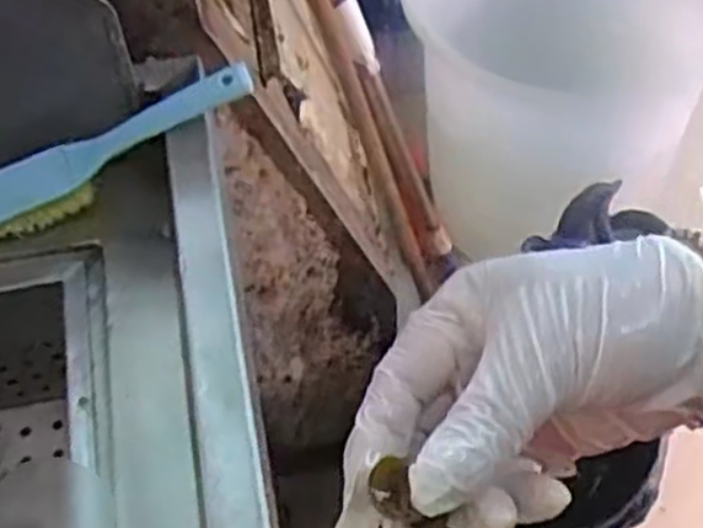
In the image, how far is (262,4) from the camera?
855mm

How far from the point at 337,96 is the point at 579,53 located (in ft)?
2.196

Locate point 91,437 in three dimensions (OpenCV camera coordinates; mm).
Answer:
(-159, 106, 576)

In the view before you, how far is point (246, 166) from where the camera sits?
31.18 inches

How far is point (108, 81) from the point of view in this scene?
64.7 centimetres

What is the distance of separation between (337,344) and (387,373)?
71.6 cm

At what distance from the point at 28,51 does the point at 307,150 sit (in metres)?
0.293

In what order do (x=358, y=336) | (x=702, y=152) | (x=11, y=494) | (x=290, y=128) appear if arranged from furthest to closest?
(x=702, y=152)
(x=358, y=336)
(x=290, y=128)
(x=11, y=494)

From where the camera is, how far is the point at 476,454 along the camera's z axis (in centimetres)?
26.0

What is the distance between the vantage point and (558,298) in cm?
27.8

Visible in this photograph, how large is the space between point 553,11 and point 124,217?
1055mm

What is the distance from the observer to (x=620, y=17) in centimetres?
157.3

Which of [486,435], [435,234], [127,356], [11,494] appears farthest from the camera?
[435,234]

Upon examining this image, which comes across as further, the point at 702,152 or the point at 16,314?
the point at 702,152

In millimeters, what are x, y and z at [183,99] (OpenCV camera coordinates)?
(-113, -111, 632)

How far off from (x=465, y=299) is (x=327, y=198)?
1.894ft

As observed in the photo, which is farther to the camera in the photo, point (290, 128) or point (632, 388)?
point (290, 128)

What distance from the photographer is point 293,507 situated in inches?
49.57

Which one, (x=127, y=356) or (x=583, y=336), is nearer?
(x=583, y=336)

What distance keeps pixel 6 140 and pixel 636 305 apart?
51.5 cm

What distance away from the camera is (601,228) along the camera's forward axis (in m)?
1.200

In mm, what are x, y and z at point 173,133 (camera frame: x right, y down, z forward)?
(-120, -88, 633)

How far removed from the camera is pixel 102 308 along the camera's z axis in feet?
2.094
